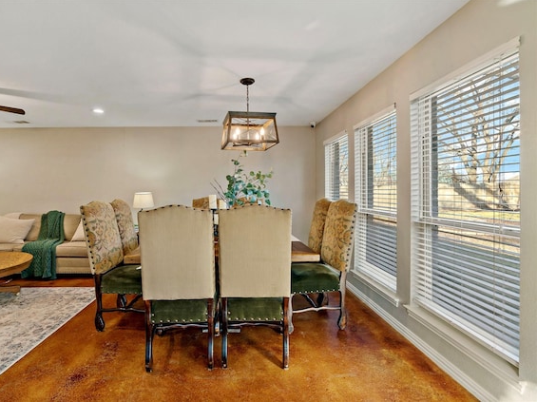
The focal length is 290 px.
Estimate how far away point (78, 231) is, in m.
4.652
